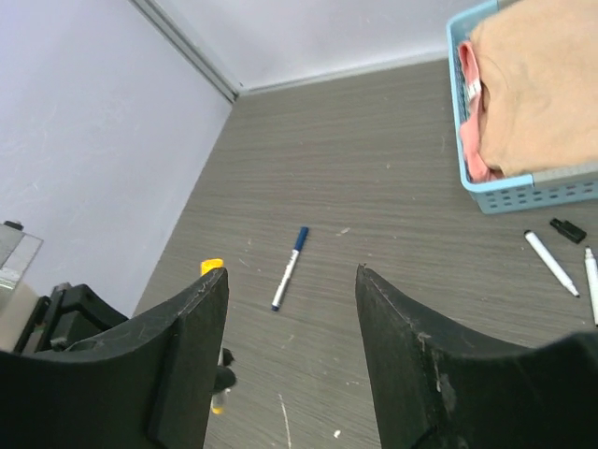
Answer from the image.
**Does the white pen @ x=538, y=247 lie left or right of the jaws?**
right

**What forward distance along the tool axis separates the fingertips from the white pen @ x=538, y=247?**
around 6.2 inches

